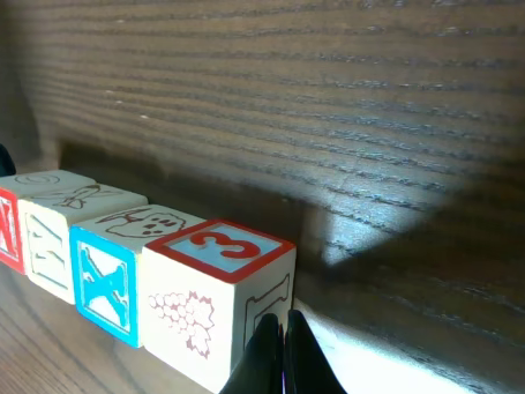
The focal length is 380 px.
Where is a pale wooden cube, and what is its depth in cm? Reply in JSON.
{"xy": [216, 269], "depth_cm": 8.5}
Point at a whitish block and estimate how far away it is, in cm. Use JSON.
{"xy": [109, 238], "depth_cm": 10.0}
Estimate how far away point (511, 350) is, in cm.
7.9
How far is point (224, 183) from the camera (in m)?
0.112
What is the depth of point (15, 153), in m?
0.180
